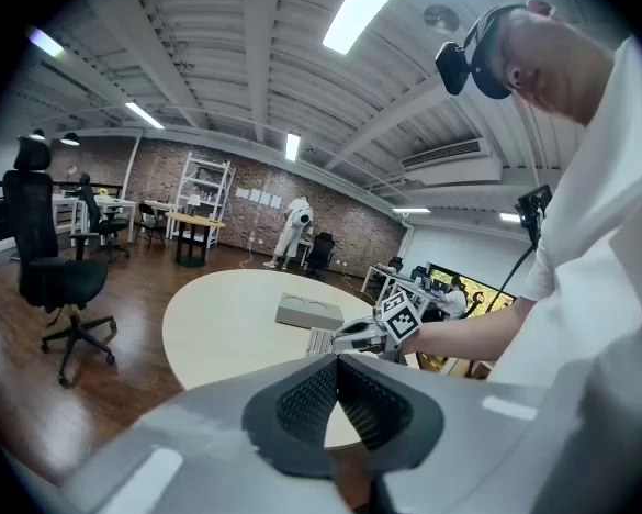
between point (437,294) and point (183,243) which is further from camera Point (183,243).
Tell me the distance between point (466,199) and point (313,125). 11.7 feet.
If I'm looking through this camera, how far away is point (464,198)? 9.4 feet.
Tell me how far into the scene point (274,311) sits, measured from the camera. 2.0 feet.
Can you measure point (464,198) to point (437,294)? 7.7 feet.
